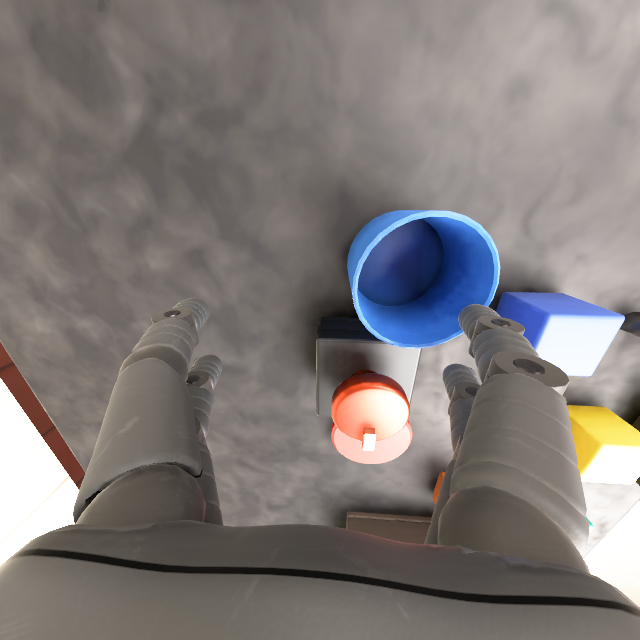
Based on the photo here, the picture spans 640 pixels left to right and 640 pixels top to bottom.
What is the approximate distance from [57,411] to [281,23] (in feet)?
1.49

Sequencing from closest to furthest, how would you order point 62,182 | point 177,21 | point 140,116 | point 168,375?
point 168,375
point 177,21
point 140,116
point 62,182

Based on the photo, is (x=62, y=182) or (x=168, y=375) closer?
(x=168, y=375)

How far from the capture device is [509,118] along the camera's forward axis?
15.5 centimetres

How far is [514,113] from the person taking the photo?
6.04 inches

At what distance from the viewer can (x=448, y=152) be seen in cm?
16.4

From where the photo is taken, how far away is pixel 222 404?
0.909 ft

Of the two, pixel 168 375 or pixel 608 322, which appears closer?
pixel 168 375

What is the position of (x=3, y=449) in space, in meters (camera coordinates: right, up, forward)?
(-0.362, -0.148, 0.271)

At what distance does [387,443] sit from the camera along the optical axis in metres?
0.27

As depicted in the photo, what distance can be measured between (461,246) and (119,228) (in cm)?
26.7

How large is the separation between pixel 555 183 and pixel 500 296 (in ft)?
0.28

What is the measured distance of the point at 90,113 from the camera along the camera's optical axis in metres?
0.17

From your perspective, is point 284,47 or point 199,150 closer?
point 284,47

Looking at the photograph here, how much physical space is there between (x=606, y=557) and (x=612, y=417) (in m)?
3.23

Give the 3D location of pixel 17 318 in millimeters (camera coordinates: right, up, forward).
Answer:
(-312, 2, 244)

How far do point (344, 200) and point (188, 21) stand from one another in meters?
0.14

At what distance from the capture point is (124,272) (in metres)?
0.22

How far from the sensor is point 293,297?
8.50 inches

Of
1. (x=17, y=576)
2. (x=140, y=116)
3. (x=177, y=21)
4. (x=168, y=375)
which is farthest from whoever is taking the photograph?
(x=140, y=116)

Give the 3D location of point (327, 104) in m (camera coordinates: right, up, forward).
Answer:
(0.005, 0.143, 0.157)

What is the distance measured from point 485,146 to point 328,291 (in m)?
0.15

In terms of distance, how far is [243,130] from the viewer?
16.6 cm
